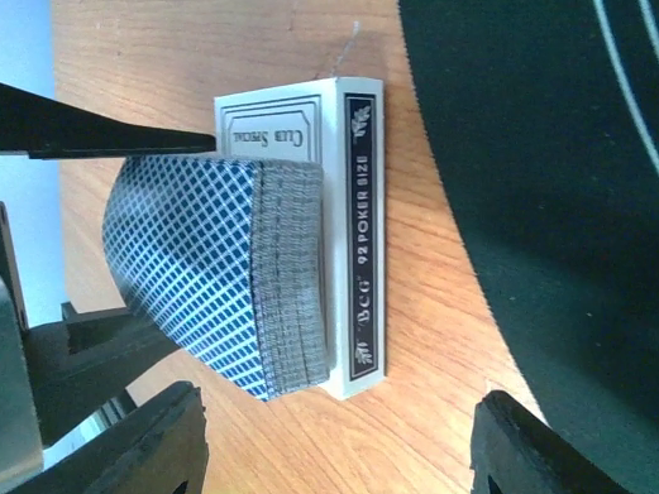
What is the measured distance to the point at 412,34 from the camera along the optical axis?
0.125 m

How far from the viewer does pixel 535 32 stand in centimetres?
10.1

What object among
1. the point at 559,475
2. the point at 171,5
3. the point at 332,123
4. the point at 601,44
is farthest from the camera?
the point at 171,5

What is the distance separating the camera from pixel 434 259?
0.133m

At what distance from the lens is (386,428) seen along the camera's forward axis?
6.22 inches

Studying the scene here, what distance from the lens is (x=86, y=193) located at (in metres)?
0.388

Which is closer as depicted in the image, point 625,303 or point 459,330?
point 625,303

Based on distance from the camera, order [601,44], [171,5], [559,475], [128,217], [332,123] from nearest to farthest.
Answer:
[559,475], [601,44], [332,123], [128,217], [171,5]

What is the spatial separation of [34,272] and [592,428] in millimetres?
542

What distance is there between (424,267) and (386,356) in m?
0.034

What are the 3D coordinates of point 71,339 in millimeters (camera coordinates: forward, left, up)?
(155, 80, -29)

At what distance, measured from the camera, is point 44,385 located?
13.8 cm

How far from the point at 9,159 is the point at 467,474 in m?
0.479

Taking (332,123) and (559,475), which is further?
(332,123)

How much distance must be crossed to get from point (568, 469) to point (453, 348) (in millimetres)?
71

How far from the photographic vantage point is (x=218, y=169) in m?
0.127

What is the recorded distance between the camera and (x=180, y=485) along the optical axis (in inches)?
3.25

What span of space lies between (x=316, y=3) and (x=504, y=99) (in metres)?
0.075

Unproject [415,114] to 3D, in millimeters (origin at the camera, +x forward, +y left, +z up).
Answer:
(130, -23, 35)

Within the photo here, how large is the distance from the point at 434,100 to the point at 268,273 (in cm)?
6.0

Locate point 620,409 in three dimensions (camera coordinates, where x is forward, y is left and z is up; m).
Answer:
(0.099, -0.059, -0.033)

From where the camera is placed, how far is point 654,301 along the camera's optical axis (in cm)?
9.1

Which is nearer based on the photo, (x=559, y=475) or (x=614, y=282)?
(x=559, y=475)
